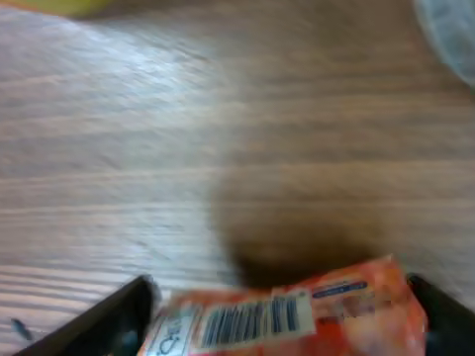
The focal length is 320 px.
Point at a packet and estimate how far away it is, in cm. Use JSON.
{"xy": [349, 312], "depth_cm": 7.4}
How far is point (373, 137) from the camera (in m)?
0.10
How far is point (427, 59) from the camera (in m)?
0.09
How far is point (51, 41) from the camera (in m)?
0.10
